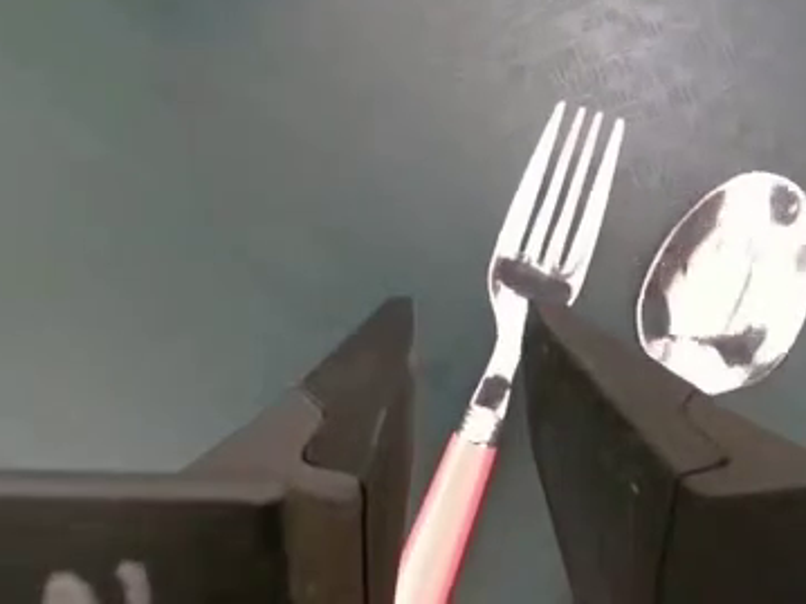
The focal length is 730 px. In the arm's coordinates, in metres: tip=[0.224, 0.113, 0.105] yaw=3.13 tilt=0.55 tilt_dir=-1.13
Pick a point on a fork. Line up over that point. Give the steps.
Fork: at (539, 254)
Spot straight below the gripper: (531, 312)
Offset right in the image ≈ 0.003 m
Offset up in the image ≈ 0.017 m
Image right, in the arm's axes = (cos(yaw), sin(yaw)) = (cos(3.13), sin(3.13)) = (-1.000, 0.012)
Image up, in the arm's axes = (-sin(yaw), cos(yaw)) = (-0.012, -1.000)
Move = offset right × image right + offset up × image up = 0.003 × (-1.000, 0.012) + 0.017 × (-0.012, -1.000) = (-0.003, -0.017) m
New position = tip + move = (0.224, 0.113) + (-0.003, -0.017) = (0.221, 0.096) m
Length of the move = √((-0.003)² + (-0.017)²) = 0.017 m
Lined up before moving (within 0.02 m)? 0.017 < 0.02, so yes
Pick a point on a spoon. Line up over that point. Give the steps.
Spoon: at (730, 277)
Spot straight below the gripper: (531, 312)
Offset right in the image ≈ 0.056 m
Offset up in the image ≈ 0.010 m
Image right, in the arm's axes = (cos(yaw), sin(yaw)) = (cos(3.13), sin(3.13)) = (-1.000, 0.012)
Image up, in the arm's axes = (-sin(yaw), cos(yaw)) = (-0.012, -1.000)
Move = offset right × image right + offset up × image up = 0.056 × (-1.000, 0.012) + 0.010 × (-0.012, -1.000) = (-0.056, -0.009) m
New position = tip + move = (0.224, 0.113) + (-0.056, -0.009) = (0.168, 0.104) m
Length of the move = √((-0.056)² + (-0.009)²) = 0.057 m
Lined up before moving (within 0.02 m)? 0.057 ≥ 0.02, so no
